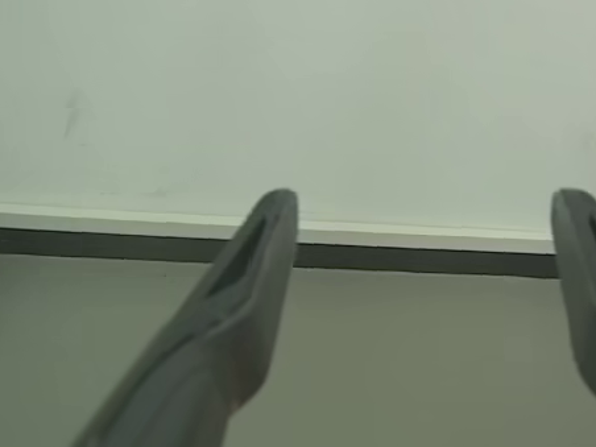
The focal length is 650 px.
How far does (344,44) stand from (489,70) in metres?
0.15

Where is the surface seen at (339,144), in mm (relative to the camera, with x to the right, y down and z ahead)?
(48, -85, 695)

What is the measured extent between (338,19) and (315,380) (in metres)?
0.37

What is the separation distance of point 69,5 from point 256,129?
0.21 meters

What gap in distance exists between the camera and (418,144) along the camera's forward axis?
68.6 centimetres

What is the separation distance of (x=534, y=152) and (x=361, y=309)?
0.27 m

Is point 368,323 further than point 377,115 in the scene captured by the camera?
Yes

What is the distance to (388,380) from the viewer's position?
68.4 cm

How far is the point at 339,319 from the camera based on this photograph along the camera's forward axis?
75.0cm

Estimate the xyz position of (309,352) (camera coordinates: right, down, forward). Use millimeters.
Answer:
(17, 140, 715)

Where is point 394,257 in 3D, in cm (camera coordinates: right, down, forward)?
(12.3, 4.3, 79.3)

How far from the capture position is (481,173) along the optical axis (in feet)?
2.30

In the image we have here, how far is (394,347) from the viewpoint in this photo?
0.72 meters

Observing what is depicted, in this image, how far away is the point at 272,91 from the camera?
663 mm

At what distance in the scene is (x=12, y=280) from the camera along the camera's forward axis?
2.603 ft

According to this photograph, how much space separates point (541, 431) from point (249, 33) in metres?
0.49

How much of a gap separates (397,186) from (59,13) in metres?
0.38

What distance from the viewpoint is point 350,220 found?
2.489 ft

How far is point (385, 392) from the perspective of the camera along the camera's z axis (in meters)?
0.67
